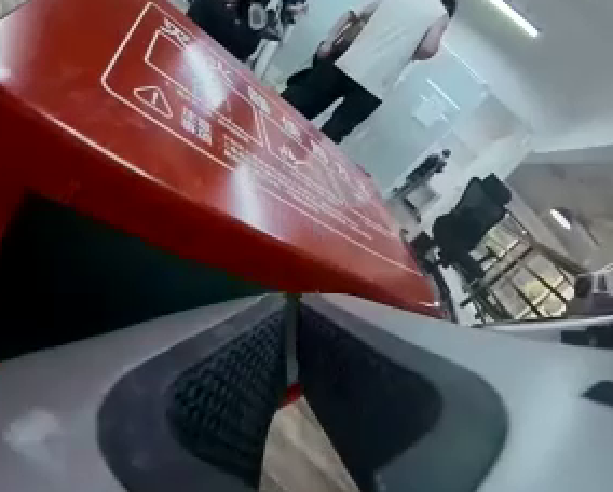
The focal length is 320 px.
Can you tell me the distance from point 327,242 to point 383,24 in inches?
79.40

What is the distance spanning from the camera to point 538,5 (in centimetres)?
318.7

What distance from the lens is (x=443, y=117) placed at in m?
4.363

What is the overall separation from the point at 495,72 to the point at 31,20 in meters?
5.322

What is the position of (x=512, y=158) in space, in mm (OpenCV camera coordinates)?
(3048, -1101, 4309)

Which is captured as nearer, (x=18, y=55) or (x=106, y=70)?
(x=18, y=55)

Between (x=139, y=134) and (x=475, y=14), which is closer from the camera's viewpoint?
(x=139, y=134)

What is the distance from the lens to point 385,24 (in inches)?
64.61

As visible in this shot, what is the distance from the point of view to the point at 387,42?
1.664 metres

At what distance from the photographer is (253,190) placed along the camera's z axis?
0.149 meters

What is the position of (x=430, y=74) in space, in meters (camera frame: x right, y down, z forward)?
(1.893, -2.410, 4.205)

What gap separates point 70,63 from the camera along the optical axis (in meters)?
0.087

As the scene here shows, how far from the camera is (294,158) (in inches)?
8.58

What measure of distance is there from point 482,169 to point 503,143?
508 millimetres

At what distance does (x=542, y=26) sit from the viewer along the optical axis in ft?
11.382

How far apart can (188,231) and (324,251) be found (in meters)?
0.079

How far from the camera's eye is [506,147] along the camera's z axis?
4332 millimetres

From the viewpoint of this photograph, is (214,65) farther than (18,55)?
Yes

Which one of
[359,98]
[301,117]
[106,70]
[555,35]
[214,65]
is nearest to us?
[106,70]

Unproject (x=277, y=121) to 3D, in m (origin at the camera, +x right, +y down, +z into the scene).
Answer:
(-0.022, -0.092, 0.231)

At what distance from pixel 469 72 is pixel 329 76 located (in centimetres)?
348.3

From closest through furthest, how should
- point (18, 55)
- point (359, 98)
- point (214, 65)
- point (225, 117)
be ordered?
point (18, 55) → point (225, 117) → point (214, 65) → point (359, 98)

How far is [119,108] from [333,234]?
135 millimetres
